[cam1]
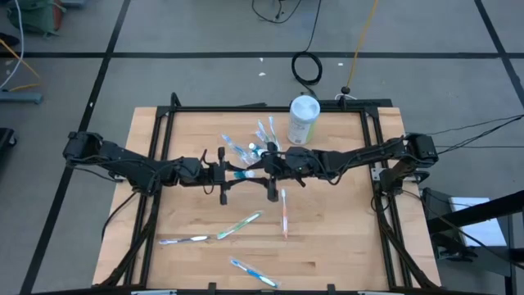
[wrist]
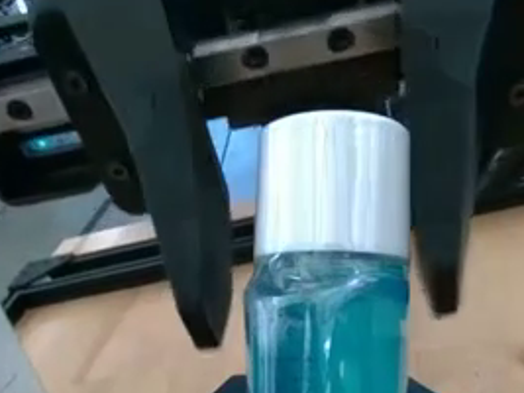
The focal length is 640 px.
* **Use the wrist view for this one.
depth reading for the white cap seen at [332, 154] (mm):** 84
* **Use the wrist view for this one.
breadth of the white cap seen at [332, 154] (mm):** 21
